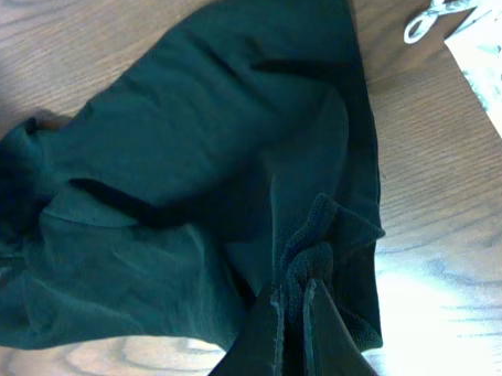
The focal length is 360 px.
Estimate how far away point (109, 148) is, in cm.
41.0
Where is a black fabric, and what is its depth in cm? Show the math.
Location: (193, 200)
Edge pixels: (163, 36), (163, 334)
Apparent size = 334 - 36 = 298 px
Actual size: about 33.1 cm
Distance = focal length * actual size / apparent size = 360 * 33.1 / 298 = 40.0 cm
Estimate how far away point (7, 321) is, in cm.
46.1
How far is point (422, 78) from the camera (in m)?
0.33
